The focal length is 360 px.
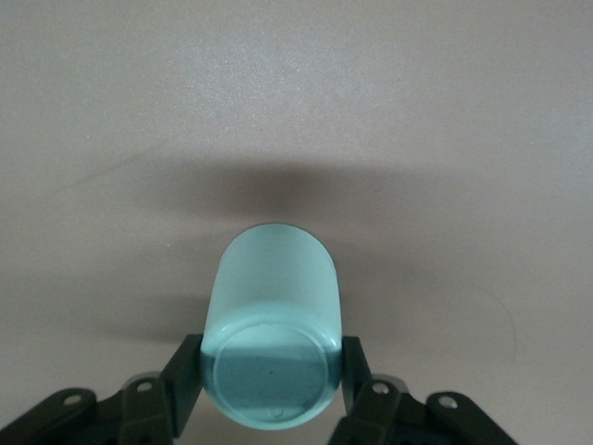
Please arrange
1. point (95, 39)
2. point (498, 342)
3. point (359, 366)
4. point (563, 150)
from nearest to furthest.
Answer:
point (359, 366)
point (95, 39)
point (563, 150)
point (498, 342)

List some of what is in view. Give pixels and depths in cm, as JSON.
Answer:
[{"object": "mint-green cup", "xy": [274, 286], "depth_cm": 14.2}]

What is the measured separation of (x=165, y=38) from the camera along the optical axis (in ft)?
0.590

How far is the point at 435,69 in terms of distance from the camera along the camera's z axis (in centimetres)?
18.9

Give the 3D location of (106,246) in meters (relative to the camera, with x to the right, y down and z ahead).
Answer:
(-0.110, 0.013, 0.203)

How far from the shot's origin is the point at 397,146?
0.197 metres

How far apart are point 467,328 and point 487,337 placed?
1.6 centimetres

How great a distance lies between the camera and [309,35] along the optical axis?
0.182m

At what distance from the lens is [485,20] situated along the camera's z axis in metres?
0.184

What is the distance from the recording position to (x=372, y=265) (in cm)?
21.2

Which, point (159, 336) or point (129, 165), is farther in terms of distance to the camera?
point (159, 336)

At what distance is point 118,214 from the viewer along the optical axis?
19.9 centimetres

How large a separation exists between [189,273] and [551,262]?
0.219m

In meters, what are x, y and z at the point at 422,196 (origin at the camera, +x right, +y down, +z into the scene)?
(0.071, -0.016, 0.204)

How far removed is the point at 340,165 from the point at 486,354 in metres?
0.156

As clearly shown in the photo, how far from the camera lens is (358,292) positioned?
21.6 centimetres

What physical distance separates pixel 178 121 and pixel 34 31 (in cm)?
8.0

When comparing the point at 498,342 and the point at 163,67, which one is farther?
the point at 498,342
